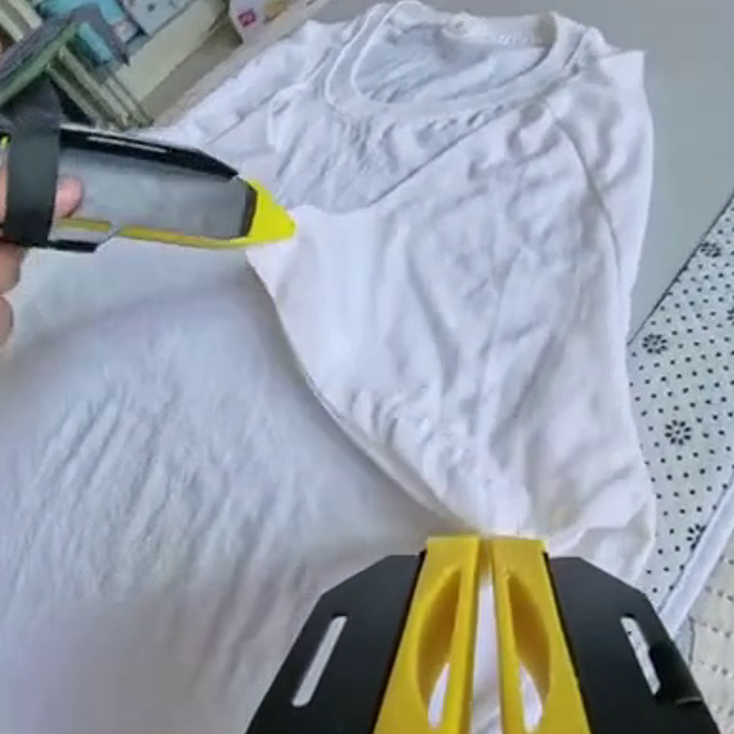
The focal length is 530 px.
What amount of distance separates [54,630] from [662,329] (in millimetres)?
364

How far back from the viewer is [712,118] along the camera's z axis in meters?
0.275

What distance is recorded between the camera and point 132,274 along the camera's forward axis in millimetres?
394

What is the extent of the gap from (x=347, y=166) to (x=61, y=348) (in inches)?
9.60

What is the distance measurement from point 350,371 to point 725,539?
17.8cm

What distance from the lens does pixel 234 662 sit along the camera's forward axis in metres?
0.216

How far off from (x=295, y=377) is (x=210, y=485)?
0.068 meters

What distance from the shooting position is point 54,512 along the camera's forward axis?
12.28 inches

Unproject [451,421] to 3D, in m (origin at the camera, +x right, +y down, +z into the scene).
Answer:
(0.035, 0.022, 0.222)

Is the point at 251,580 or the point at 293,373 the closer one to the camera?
the point at 251,580

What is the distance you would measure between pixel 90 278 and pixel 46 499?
0.603ft

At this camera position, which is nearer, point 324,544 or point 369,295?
point 324,544

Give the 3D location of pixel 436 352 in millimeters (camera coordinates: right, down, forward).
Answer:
(30, -7, 242)

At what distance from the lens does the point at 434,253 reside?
0.274m

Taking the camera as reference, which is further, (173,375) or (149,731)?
(173,375)

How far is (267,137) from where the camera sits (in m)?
0.409

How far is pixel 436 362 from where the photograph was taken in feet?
0.787

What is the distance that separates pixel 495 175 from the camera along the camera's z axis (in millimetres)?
289

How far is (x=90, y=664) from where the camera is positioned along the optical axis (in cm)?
24.9

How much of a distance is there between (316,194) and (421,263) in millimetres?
107

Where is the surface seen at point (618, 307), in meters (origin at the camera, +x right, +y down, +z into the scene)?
(0.107, -0.031, 0.221)
